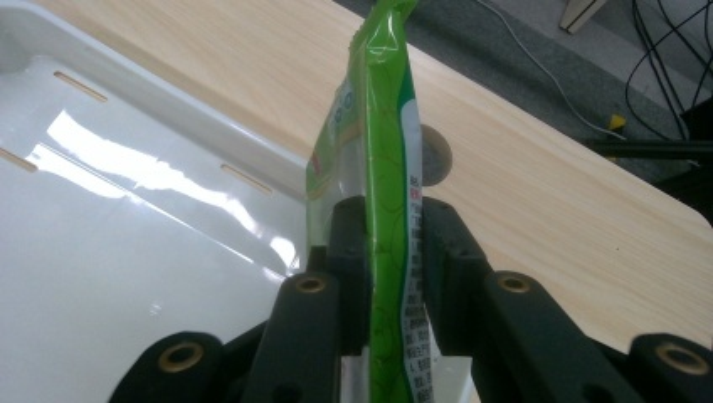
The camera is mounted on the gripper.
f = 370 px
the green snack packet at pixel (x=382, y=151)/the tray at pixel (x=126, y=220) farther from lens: The tray.
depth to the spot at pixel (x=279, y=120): 24.4 cm.
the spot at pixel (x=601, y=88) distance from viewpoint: 121.0 cm.
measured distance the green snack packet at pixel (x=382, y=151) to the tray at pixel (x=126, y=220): 17.7 cm.
